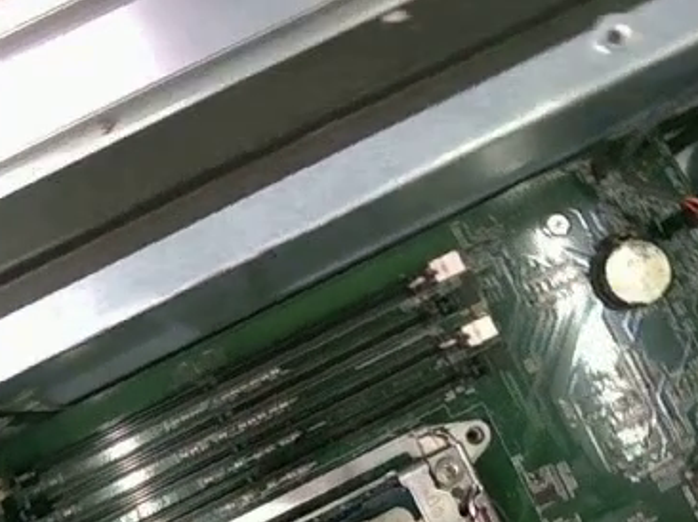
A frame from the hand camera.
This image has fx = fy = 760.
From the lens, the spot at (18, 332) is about 8.1 centimeters away.
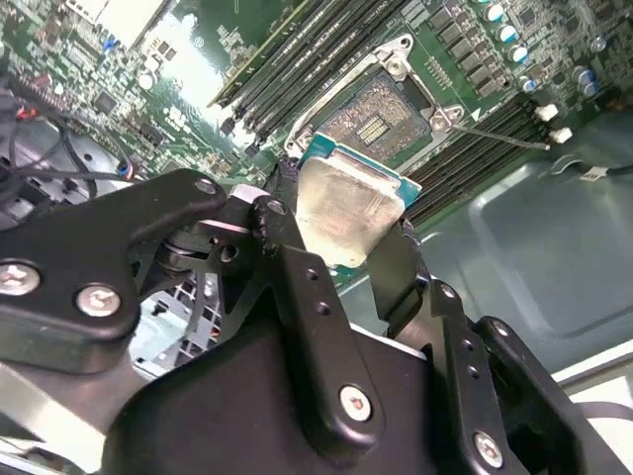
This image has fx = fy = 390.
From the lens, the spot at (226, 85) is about 24.2 centimeters away.
